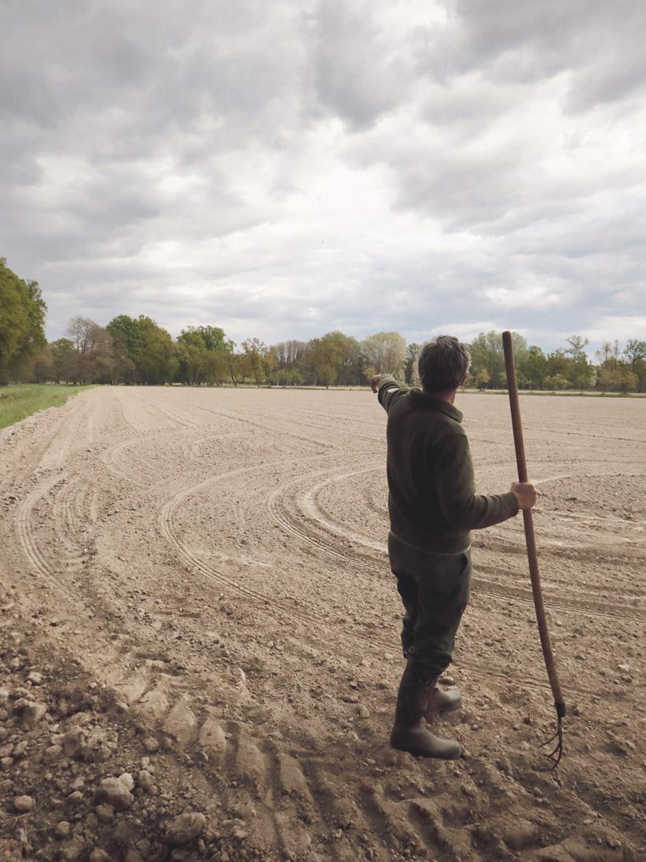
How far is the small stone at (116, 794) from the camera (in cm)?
253.9
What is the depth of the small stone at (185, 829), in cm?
237.7
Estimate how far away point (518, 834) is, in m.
2.41
